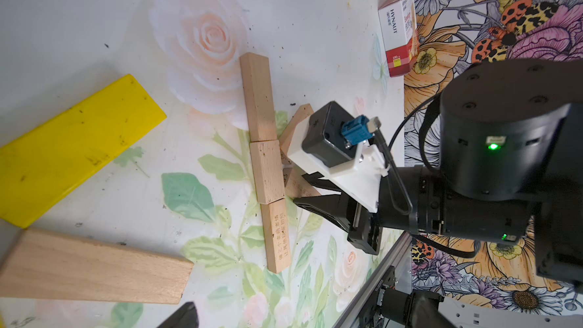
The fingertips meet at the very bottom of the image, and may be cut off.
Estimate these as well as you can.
side offset from the fingertips to the pale wood block at pixel (x=299, y=189) (centimeters; positive means right)	-1
pre-approach end effector alignment for the wooden block at pixel (x=56, y=265) (centimeters; count right and up as positive)	(-13, +0)
